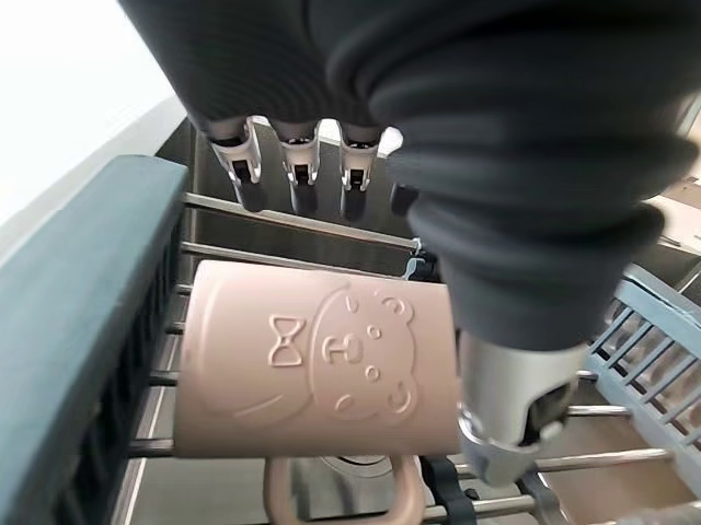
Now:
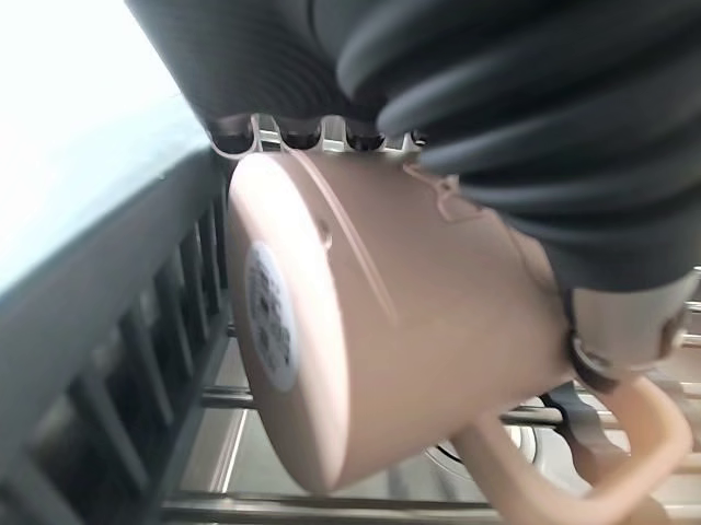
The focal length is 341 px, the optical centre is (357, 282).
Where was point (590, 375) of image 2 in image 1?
on the gripper
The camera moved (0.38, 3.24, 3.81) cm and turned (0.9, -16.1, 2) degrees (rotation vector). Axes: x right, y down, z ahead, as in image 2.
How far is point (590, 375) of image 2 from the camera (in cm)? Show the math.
Same point in image 1: it moves with the camera, so can't triangulate
Depth ≈ 8.8 cm
